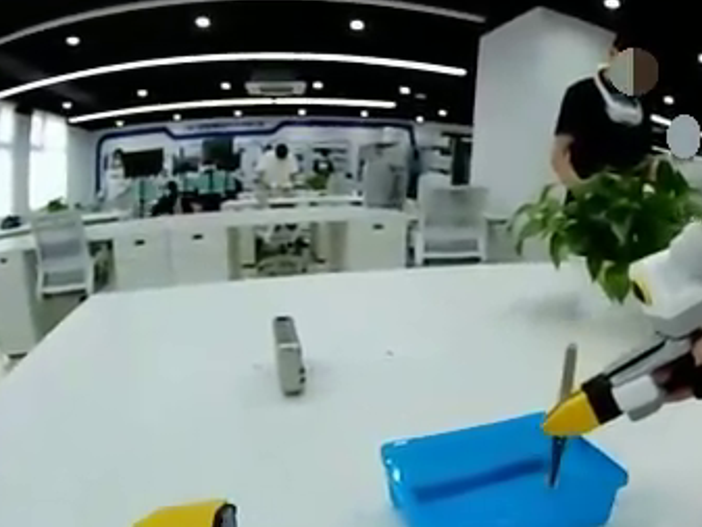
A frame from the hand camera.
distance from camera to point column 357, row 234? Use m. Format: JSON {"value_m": 2.845}
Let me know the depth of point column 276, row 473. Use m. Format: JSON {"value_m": 0.378}
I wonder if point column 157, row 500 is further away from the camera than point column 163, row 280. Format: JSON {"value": false}
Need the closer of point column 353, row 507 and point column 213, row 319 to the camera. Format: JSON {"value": "point column 353, row 507"}
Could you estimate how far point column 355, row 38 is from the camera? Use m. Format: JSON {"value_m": 4.632}
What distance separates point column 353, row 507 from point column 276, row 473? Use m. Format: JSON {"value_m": 0.088}
